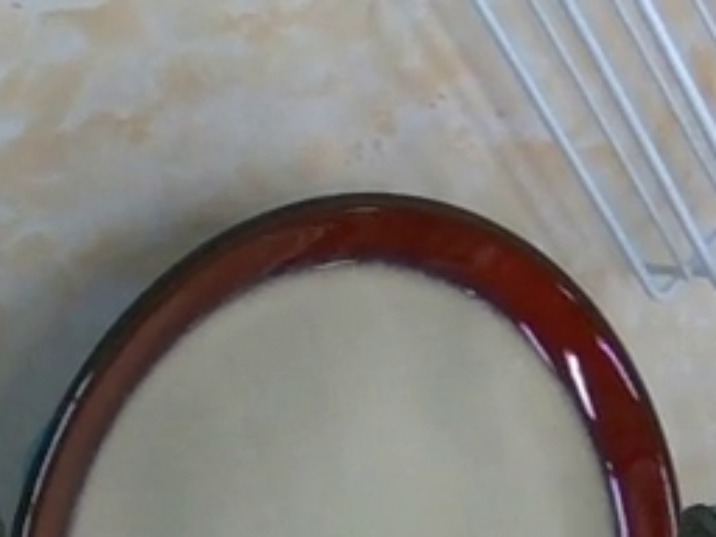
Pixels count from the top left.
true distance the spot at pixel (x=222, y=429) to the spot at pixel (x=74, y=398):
4.3 cm
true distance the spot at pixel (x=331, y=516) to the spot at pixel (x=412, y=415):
3.5 cm
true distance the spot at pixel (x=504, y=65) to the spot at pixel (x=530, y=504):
13.4 cm
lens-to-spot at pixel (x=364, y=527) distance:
29.7 cm
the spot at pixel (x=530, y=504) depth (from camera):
33.0 cm
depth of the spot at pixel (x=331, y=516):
29.2 cm
